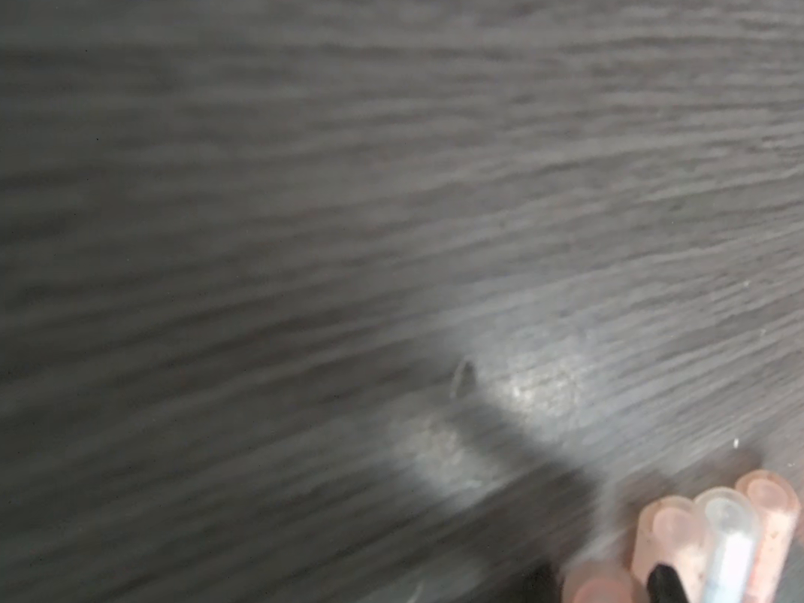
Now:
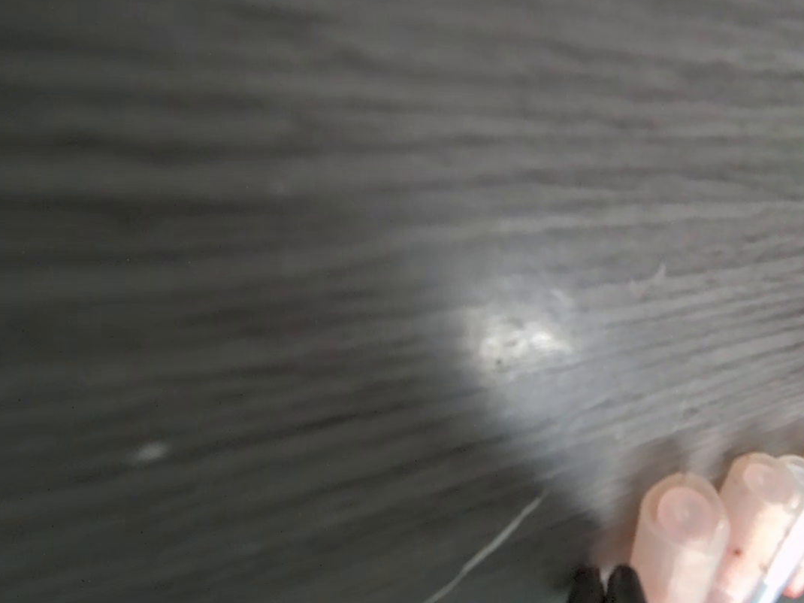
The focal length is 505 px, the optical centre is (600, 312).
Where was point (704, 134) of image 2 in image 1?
[462, 244]
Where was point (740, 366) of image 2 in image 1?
[608, 423]
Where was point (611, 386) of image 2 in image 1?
[456, 477]
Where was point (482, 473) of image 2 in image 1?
[335, 587]
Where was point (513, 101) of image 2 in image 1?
[232, 275]
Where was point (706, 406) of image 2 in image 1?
[583, 468]
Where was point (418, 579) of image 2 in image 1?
out of view
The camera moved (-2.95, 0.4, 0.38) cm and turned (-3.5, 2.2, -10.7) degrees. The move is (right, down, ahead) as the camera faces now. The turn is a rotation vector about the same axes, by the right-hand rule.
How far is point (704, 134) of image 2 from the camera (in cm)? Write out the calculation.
Same point in image 1: (462, 244)
Lens distortion: small, but non-square pixels can throw off triangulation
Depth ≈ 5.8 cm
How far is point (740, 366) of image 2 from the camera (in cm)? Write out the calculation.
Same point in image 1: (608, 423)
Lens distortion: small
Without the rotation = (608, 423) rotated by (3.5, -2.2, 10.7) degrees = (571, 389)
Disparity in x = 571 - 740 = -169 px
Pixels from centre = 571 - 600 = -29 px
Depth = (focal length × move right - pixels from centre × move ahead) / disparity = (505 × (-2.95) - (-29) × 0.38) / (-169) = (-1489.75 - (-11.02)) / (-169) = -1478.73 / (-169) = 8.7 cm
